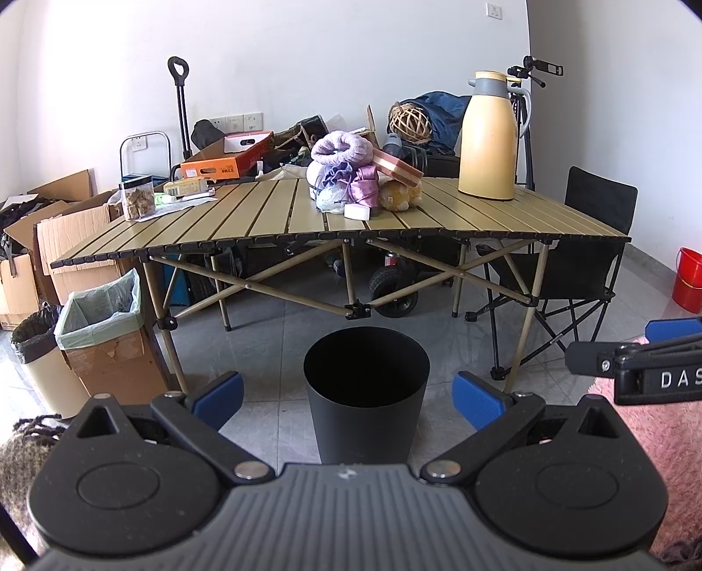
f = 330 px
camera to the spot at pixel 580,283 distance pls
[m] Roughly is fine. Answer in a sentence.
I'd estimate 0.77 m.
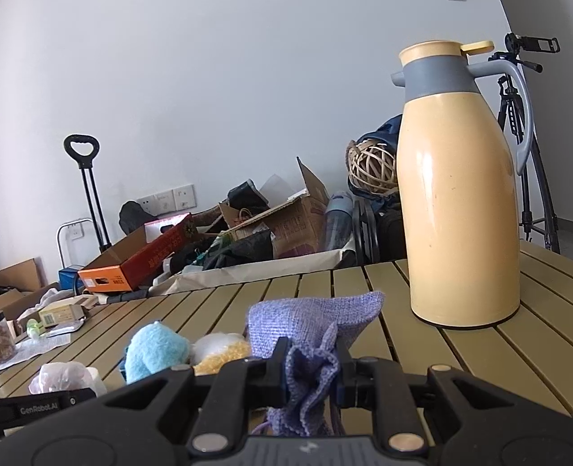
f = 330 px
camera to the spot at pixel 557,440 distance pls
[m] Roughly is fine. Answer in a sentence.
I'd estimate 0.04 m.
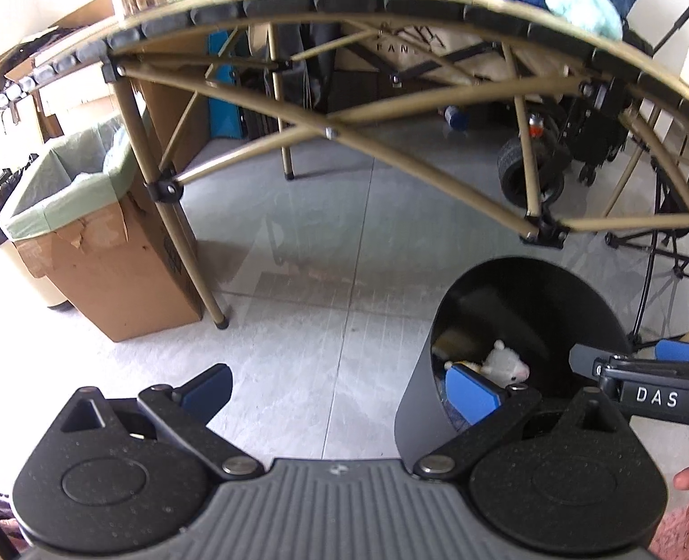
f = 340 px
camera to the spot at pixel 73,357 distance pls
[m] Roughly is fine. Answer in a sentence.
I'd estimate 0.52 m.
